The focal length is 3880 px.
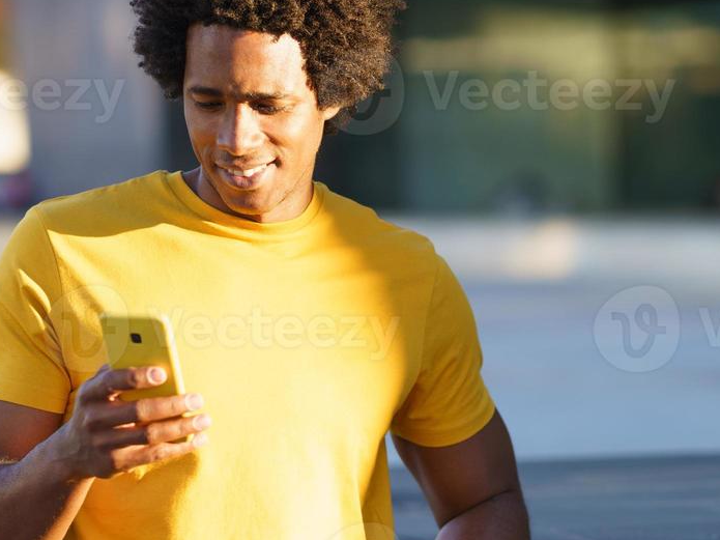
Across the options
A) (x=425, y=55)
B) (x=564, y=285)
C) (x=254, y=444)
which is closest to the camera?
(x=254, y=444)

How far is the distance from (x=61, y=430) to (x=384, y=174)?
6591cm

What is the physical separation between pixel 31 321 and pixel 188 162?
68.0 metres

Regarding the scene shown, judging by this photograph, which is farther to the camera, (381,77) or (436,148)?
(436,148)

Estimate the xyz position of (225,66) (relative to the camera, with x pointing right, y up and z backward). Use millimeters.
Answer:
(-186, 280, -5380)

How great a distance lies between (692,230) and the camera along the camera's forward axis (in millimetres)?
47769

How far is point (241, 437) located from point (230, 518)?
0.38 ft

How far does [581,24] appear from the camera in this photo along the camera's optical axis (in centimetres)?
6750

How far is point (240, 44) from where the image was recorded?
5396 millimetres

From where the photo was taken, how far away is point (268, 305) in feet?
17.8

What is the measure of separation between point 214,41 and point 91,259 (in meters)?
0.36

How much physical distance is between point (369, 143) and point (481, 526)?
6445 centimetres

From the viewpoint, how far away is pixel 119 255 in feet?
17.5

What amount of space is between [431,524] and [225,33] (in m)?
3.70

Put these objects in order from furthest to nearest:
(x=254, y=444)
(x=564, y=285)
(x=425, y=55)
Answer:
(x=425, y=55), (x=564, y=285), (x=254, y=444)

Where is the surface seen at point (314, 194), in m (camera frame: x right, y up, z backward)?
(-0.07, 0.11, -5.71)

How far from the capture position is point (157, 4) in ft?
18.3

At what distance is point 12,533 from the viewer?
17.0ft

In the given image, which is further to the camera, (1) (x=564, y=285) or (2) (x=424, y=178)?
(2) (x=424, y=178)

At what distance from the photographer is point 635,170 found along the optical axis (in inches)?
2713

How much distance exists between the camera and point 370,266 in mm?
5612

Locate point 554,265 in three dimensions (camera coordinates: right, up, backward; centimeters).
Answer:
(244, 5, -4870)
